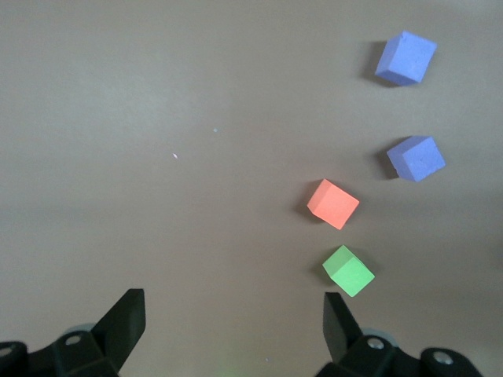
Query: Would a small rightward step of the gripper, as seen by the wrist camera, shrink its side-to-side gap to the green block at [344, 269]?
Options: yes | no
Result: yes
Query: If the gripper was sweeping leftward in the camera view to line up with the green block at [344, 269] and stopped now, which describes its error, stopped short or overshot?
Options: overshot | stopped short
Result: overshot
